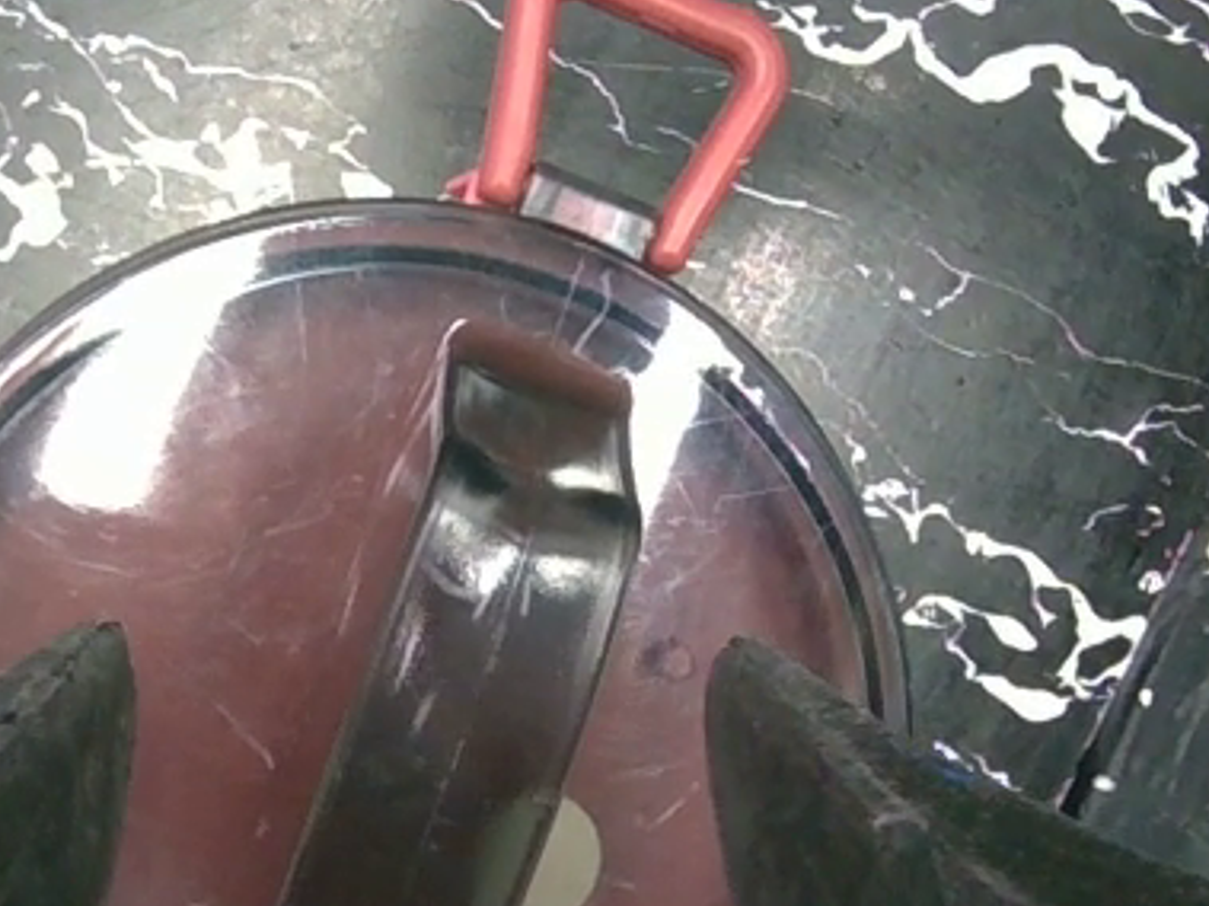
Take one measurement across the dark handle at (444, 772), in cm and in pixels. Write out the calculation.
Actual size ≈ 2.4 cm
Edges: (338, 737), (556, 810)
Size in the image = √((556 - 338)² + (810 - 737)²) = 230 px
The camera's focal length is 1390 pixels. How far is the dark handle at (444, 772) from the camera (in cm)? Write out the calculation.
Depth = focal length × actual size / size in the image = 1390 × 2.4 / 230 = 14.5 cm
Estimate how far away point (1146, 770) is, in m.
0.384
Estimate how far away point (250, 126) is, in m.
0.349
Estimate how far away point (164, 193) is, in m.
0.348
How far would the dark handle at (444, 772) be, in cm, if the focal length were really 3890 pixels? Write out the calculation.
Depth = focal length × actual size / size in the image = 3890 × 2.4 / 230 = 40.6 cm
